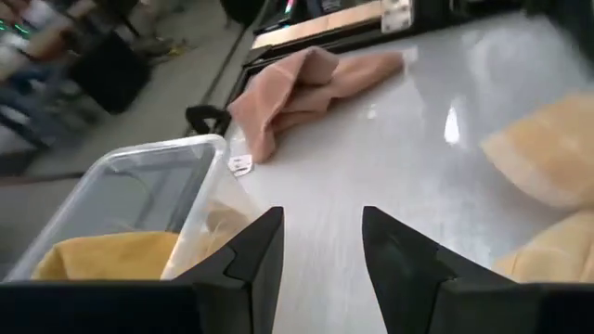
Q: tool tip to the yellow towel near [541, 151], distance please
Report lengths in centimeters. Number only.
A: 27.0
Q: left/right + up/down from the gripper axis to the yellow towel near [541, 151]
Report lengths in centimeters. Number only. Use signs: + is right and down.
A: [21.1, 2.2]
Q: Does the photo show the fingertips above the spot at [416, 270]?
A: yes
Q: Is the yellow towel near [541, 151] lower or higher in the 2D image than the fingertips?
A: higher
